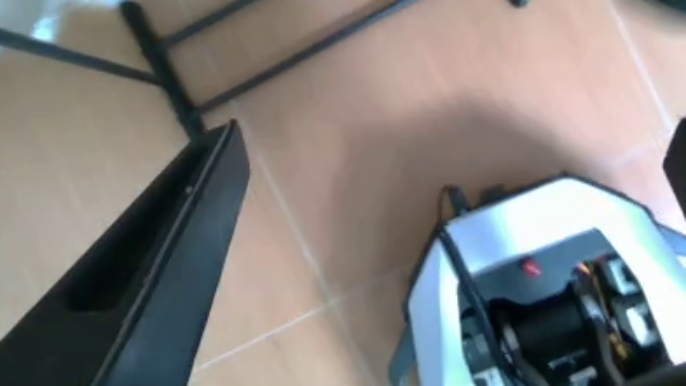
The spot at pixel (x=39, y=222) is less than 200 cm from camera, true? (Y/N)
Y
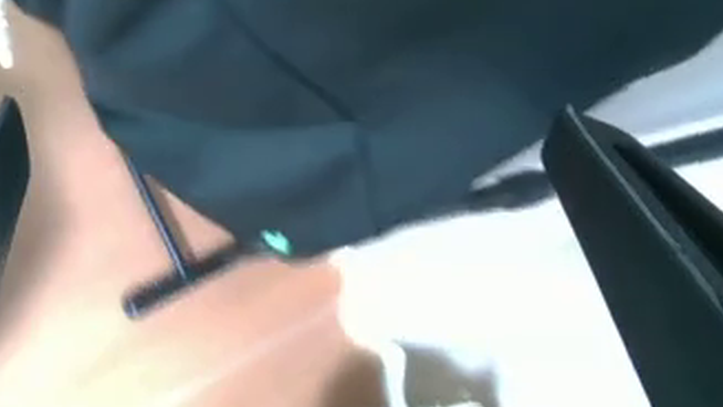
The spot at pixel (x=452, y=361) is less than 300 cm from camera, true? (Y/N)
Y
